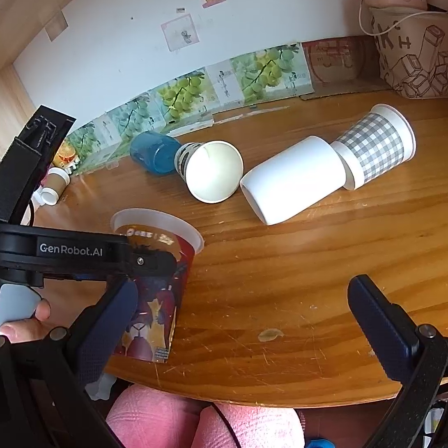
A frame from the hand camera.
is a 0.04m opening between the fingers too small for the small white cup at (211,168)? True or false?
true
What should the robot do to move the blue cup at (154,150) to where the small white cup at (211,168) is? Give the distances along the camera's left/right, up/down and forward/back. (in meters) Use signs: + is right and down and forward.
[0.103, 0.043, -0.085]
